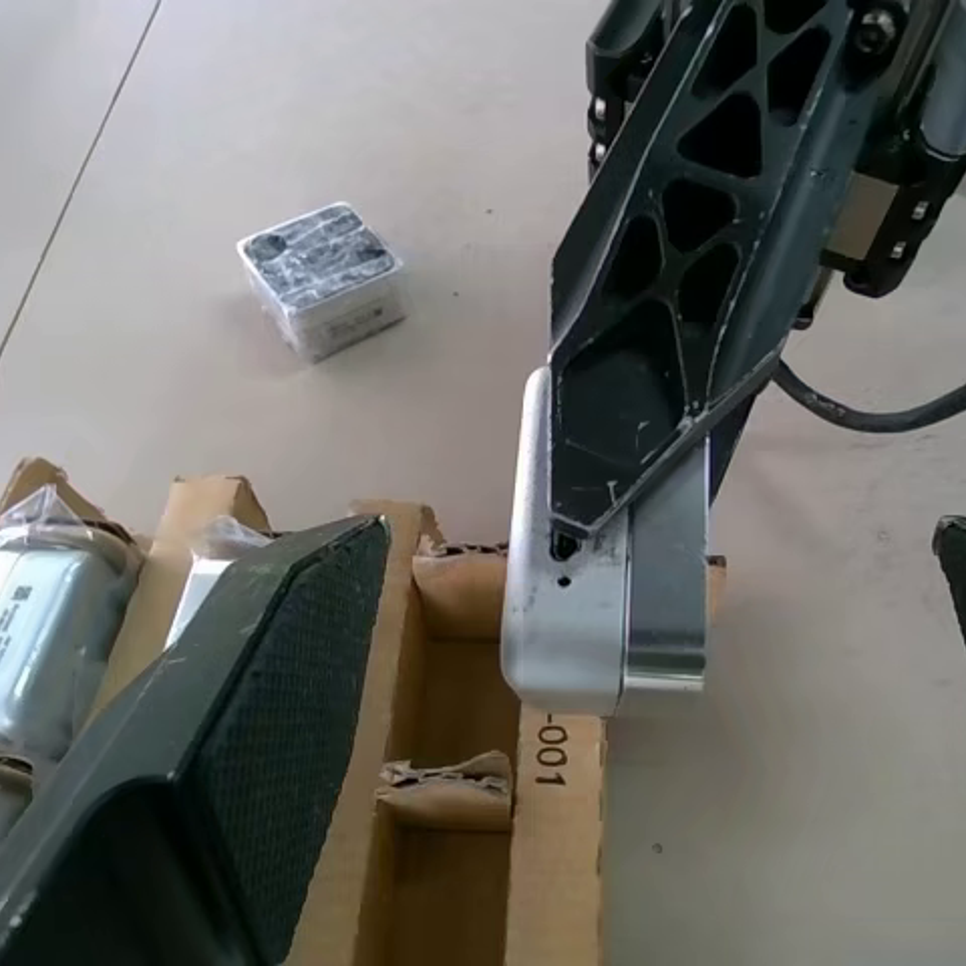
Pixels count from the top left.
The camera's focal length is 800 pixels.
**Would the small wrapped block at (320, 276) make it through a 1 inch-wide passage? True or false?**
False.

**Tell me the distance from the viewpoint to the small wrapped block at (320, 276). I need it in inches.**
9.8

